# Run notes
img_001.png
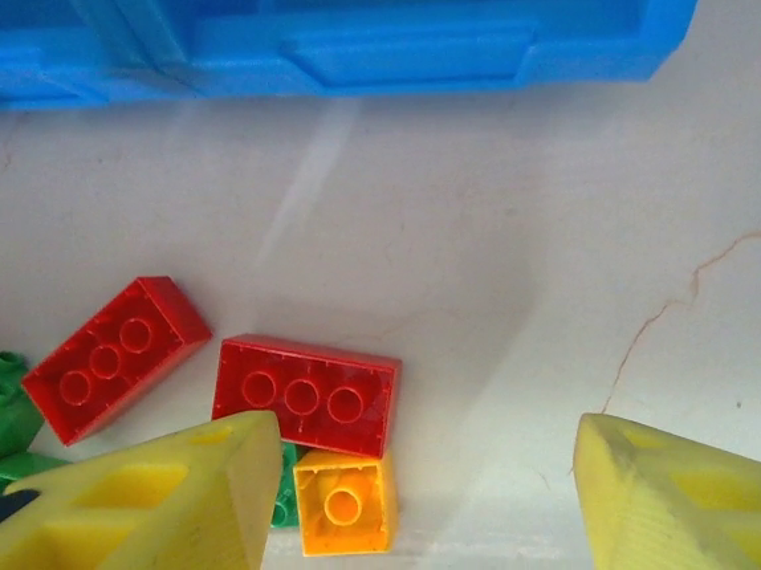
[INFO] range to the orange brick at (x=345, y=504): 18.4 cm
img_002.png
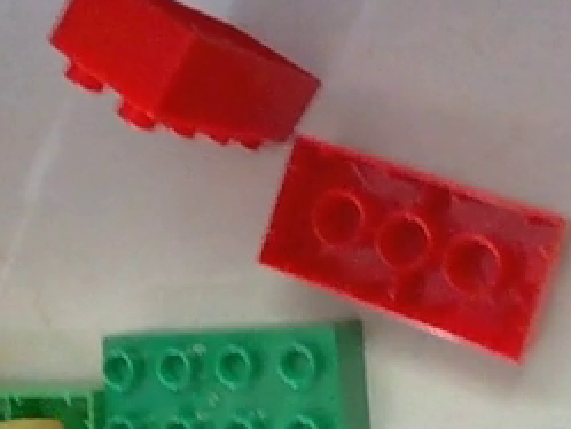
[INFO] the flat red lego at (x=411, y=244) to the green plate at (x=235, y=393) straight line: 5.6 cm
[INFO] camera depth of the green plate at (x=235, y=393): 21.2 cm
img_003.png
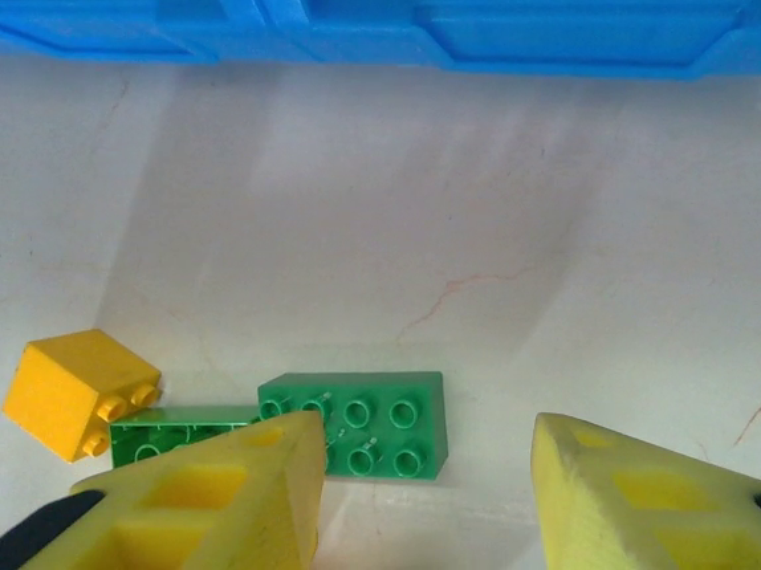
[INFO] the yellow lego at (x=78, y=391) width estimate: 4.5 cm
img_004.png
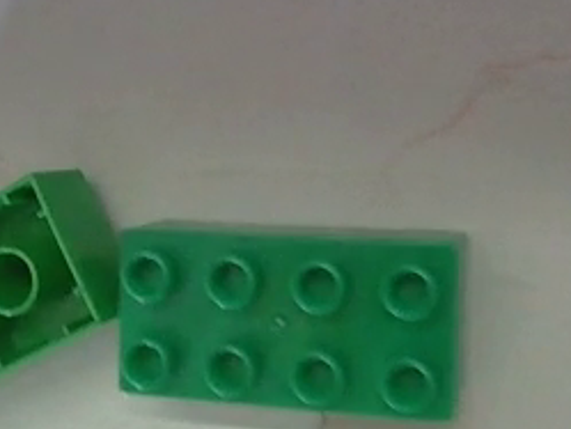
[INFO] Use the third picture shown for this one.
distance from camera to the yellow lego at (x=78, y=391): 19.1 cm
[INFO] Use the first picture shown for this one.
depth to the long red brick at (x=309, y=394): 18.6 cm
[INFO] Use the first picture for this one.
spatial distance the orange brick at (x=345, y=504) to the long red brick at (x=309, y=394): 4.1 cm
